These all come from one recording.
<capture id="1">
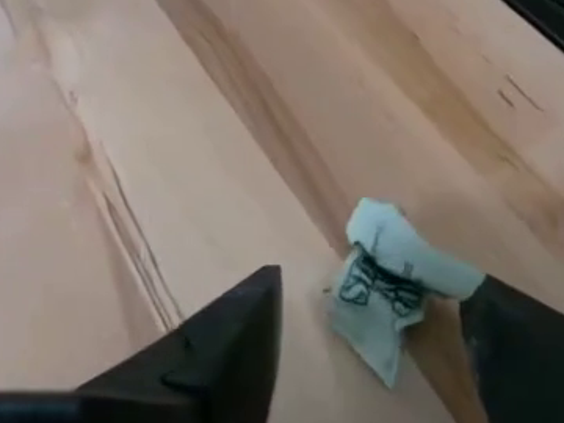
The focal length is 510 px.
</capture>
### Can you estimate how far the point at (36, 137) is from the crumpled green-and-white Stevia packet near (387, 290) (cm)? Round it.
12

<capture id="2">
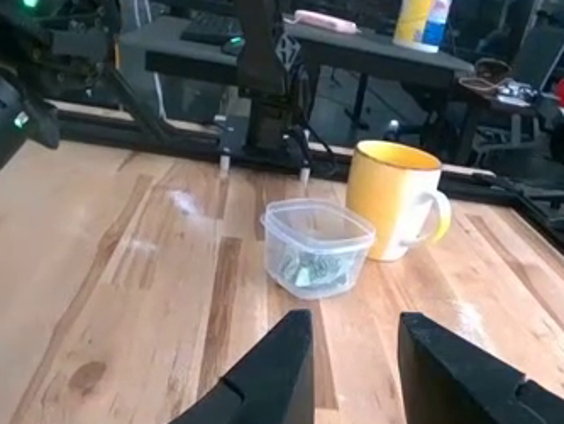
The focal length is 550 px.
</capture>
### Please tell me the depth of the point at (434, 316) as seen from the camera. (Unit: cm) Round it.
46

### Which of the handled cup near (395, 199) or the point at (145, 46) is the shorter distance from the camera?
handled cup near (395, 199)

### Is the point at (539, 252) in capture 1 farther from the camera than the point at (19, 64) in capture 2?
No

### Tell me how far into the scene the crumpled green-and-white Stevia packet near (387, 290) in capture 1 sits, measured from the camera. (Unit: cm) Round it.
11

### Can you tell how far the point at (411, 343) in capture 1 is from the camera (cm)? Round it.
12

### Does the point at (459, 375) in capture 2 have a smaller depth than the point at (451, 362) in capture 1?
Yes

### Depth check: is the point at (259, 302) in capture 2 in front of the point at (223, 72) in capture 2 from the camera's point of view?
Yes

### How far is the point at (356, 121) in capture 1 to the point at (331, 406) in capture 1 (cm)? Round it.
8

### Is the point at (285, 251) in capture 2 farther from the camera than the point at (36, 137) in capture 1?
Yes

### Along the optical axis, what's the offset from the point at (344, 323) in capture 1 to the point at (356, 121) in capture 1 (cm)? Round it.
3

